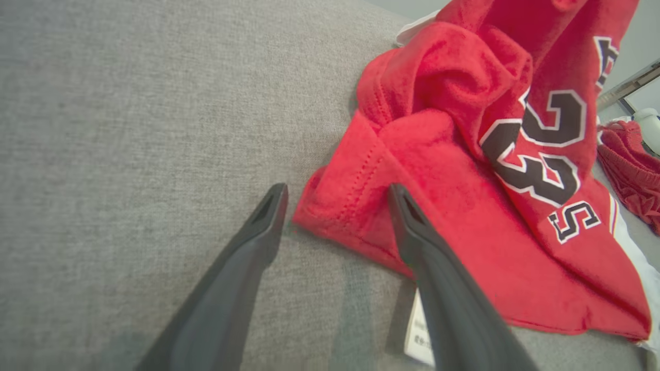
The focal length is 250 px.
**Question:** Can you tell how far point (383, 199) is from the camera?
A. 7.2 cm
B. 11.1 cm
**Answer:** B

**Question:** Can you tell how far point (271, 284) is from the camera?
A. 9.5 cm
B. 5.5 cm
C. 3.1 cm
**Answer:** A

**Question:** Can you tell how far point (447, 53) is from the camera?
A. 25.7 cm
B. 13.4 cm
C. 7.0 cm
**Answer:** B

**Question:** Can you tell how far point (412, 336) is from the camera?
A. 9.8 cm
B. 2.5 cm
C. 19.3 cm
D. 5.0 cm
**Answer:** A

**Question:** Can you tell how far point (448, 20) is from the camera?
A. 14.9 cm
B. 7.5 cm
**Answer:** A

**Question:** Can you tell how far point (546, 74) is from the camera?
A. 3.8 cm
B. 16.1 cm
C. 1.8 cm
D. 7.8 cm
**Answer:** B

